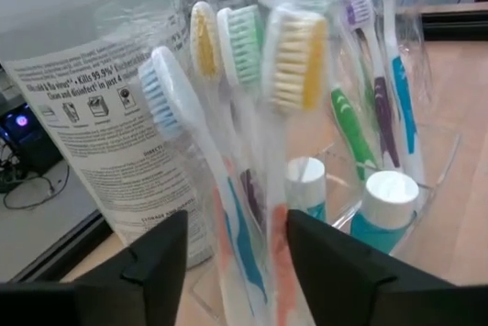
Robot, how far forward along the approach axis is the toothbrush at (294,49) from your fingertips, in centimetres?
About 0.5 cm along the axis.
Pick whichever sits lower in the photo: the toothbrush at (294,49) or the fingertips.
The fingertips are lower in the photo.
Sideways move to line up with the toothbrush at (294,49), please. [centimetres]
From here, 1.7 cm right.
